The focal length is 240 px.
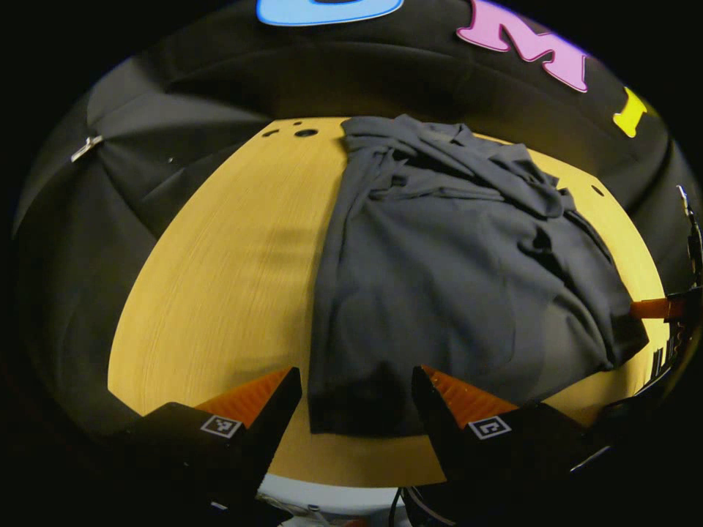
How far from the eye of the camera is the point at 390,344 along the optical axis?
0.580 ft

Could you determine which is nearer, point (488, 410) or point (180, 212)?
point (488, 410)

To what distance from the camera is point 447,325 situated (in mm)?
182

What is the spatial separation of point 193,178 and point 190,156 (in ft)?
0.25

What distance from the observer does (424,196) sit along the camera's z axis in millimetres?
287

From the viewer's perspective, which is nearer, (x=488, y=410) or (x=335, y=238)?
(x=488, y=410)

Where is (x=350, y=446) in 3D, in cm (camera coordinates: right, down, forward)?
(-0.2, 15.8, 12.7)

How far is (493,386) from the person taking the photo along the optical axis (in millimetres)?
143

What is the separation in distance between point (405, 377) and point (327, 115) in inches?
25.06

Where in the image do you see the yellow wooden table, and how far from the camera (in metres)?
(220, 278), 0.224 metres

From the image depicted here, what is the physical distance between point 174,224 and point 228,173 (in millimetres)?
151

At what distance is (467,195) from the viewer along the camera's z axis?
279mm

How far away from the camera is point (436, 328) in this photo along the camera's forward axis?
0.596 ft

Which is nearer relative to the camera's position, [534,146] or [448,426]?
[448,426]

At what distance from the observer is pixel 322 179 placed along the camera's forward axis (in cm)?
32.3

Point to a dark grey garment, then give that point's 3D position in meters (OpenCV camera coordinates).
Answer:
(461,278), at (0.105, 0.016, 0.206)

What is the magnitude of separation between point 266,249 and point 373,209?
0.13 metres

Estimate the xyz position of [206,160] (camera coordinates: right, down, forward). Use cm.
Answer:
(-39.8, -32.1, 49.2)

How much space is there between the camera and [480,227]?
0.23 meters
